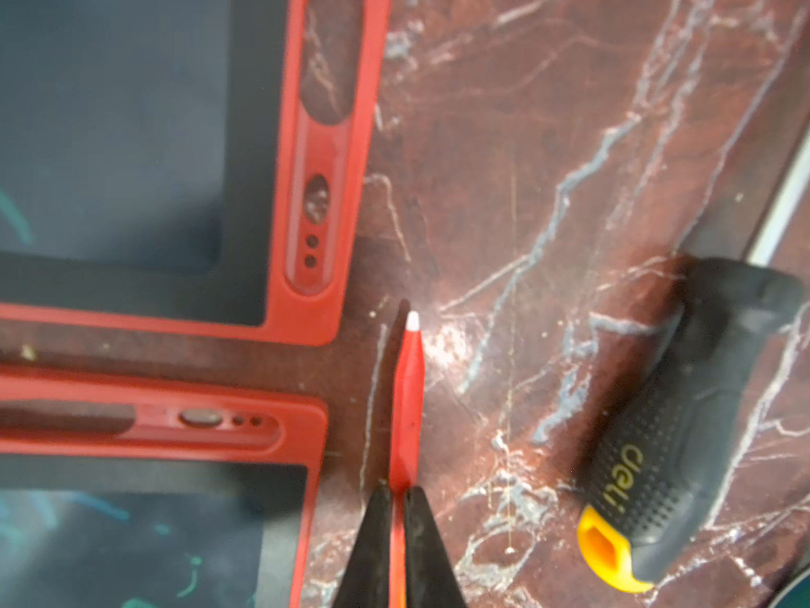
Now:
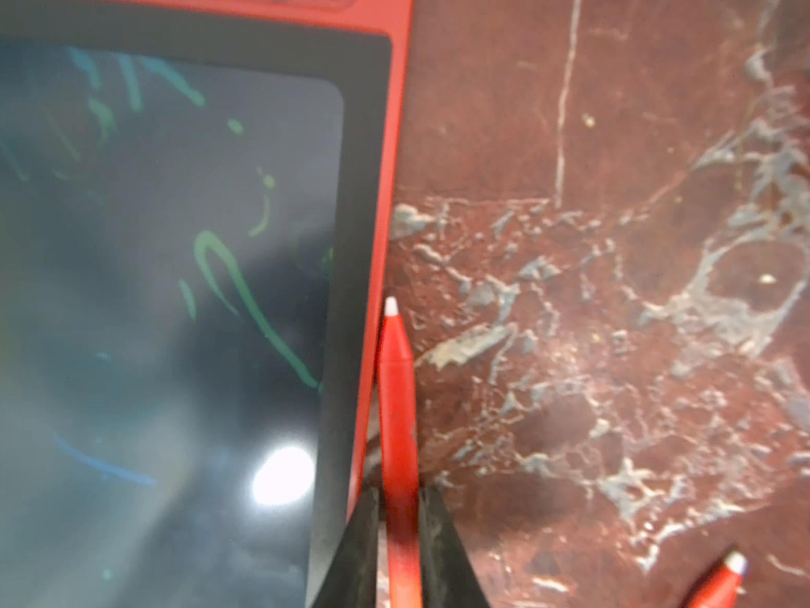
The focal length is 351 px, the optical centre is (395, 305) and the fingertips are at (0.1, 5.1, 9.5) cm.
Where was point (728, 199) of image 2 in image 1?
[483, 513]
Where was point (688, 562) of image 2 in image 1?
out of view
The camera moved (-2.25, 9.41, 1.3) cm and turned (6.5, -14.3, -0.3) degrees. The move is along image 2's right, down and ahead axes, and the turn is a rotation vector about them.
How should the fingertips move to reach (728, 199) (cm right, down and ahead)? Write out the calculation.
Same point in image 1: (483, 513)
Lens distortion: small
Corrected for the turn = (483, 513) rotated by (-6.5, 14.3, 0.3) degrees = (596, 599)
Disparity in y = 599 - 199 = 400 px
Pixels from centre = 599 - 305 = 294 px
Depth = (focal length · move down - pixels from centre · move ahead) / disparity = (351 · 9.41 - 294 · 1.3) / 400 = (3302.91 - 382.2) / 400 = 2920.71 / 400 = 7.3 cm
Right of the camera = (x - centre x) · depth / focal length = (728 - 395) · 7.3 / 351 = 6.9 cm
Down from the camera = (y - centre y) · depth / focal length = (199 - 305) · 7.3 / 351 = -2.2 cm
Offset = (right, down, depth) - fingertips = (6.9, -2.2, 7.3) - (0.1, 5.1, 9.5) = (6.8, -7.3, -2.2) cm
Would closing now pinch that exact spot? no
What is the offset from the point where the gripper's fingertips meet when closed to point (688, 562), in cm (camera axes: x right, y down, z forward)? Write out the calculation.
Same point in image 1: out of view, so can't triangulate
Depth by eye ≈ 9.7 cm
Right of the camera ≈ 8.1 cm
Down from the camera ≈ 6.6 cm
Offset = (right, down, depth) - fingertips = (8.1, 6.6, 9.7) - (0.1, 5.1, 9.5) = (8.0, 1.5, 0.2) cm
Would closing now pinch that exact spot? no
